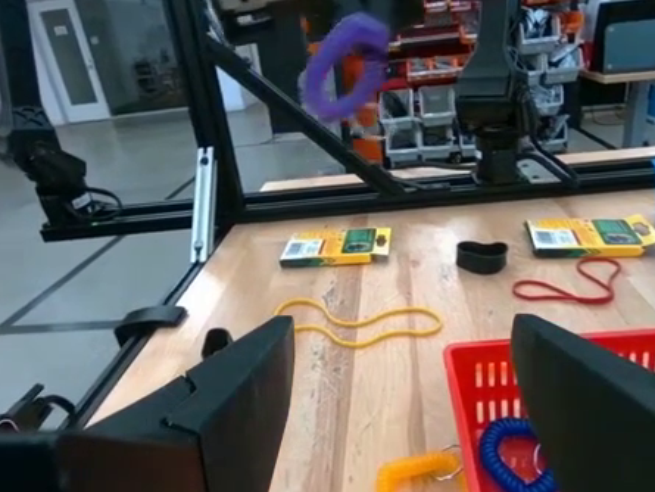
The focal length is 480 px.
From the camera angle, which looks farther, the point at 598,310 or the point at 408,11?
the point at 598,310

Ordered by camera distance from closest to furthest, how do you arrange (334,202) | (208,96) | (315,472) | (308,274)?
(315,472), (308,274), (208,96), (334,202)

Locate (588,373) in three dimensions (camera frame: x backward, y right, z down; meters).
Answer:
(-0.074, 0.042, 0.021)

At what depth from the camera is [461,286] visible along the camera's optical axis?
0.43 m

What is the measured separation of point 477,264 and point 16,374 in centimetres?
200.6

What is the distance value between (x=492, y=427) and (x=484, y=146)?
423mm

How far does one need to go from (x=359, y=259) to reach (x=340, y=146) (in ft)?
0.57

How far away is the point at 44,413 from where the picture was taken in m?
0.32

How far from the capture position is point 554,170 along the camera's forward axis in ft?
1.99

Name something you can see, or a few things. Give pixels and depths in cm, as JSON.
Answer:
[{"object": "blue coil", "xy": [515, 450], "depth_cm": 25.6}]

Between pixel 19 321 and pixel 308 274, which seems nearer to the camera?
pixel 308 274

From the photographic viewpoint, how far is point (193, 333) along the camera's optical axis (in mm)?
425

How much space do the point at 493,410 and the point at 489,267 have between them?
194mm

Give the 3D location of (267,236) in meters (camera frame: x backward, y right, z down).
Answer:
(-0.612, -0.076, -0.012)

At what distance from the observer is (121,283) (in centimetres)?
252.0

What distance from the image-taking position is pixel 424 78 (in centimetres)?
214.4

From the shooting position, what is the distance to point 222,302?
0.47m

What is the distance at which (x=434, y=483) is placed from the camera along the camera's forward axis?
0.821 feet
